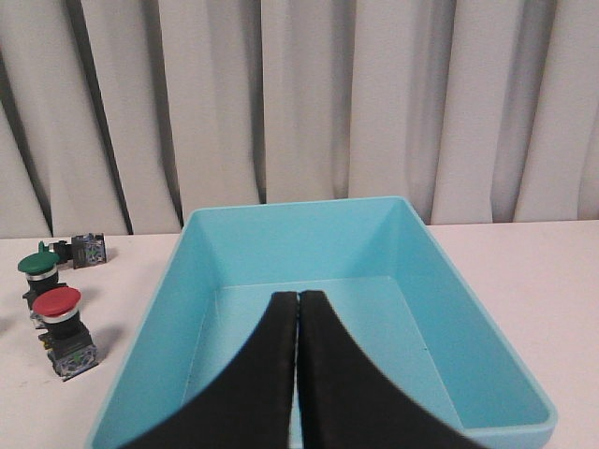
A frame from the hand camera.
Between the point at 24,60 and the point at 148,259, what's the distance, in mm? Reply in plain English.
The actual distance between the point at 24,60 and the point at 148,259 is close to 280 mm.
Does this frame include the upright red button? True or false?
true
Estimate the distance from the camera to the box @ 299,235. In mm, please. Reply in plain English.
The box @ 299,235 lies at roughly 521 mm from the camera.
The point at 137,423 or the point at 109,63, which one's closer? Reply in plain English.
Between the point at 109,63 and the point at 137,423, the lens is nearest to the point at 137,423.
